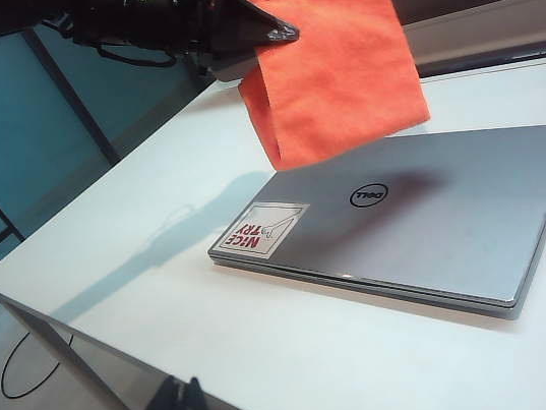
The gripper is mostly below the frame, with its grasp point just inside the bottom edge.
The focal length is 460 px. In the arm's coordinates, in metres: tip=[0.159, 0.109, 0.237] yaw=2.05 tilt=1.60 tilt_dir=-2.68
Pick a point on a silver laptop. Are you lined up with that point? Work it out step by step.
Silver laptop: at (431, 218)
Going straight down, the gripper lands: below the picture
Gap right in the picture ≈ 0.118 m
Gap up in the picture ≈ 0.303 m
Picture right, in the arm's axes = (cos(yaw), sin(yaw)) = (cos(2.05), sin(2.05)) = (-0.461, 0.887)
Picture up, in the arm's axes = (-sin(yaw), cos(yaw)) = (-0.887, -0.461)
Move = gap right · picture right + gap up · picture up = 0.118 · (-0.461, 0.887) + 0.303 · (-0.887, -0.461) = (-0.323, -0.035) m
Target = tip + move = (0.159, 0.109) + (-0.323, -0.035) = (-0.164, 0.074) m
Distance to move = √((-0.323)² + (-0.035)²) = 0.325 m
Lined up (within 0.02 m)? 0.325 ≥ 0.02, so no
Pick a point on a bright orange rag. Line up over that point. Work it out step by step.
Bright orange rag: at (327, 92)
Going straight down, the gripper lands: below the picture
Gap right in the picture ≈ 0.073 m
Gap up in the picture ≈ 0.353 m
Picture right, in the arm's axes = (cos(yaw), sin(yaw)) = (cos(2.05), sin(2.05)) = (-0.461, 0.887)
Picture up, in the arm's axes = (-sin(yaw), cos(yaw)) = (-0.887, -0.461)
Move = gap right · picture right + gap up · picture up = 0.073 · (-0.461, 0.887) + 0.353 · (-0.887, -0.461) = (-0.347, -0.098) m
Target = tip + move = (0.159, 0.109) + (-0.347, -0.098) = (-0.188, 0.011) m
Distance to move = √((-0.347)² + (-0.098)²) = 0.361 m
Already lined up (within 0.02 m)? 0.361 ≥ 0.02, so no
